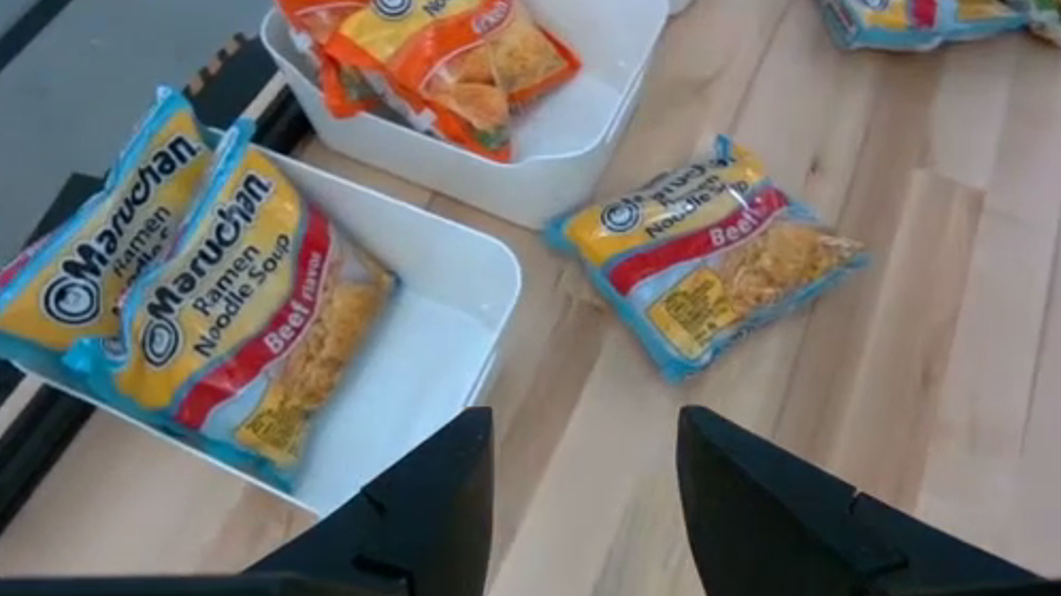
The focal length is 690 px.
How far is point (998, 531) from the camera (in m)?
0.338
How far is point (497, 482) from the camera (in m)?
0.350
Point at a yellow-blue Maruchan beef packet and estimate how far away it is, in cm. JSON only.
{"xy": [43, 303], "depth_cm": 27.0}
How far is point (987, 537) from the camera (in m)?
0.337
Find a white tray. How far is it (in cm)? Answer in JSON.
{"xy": [597, 5], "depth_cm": 41.3}
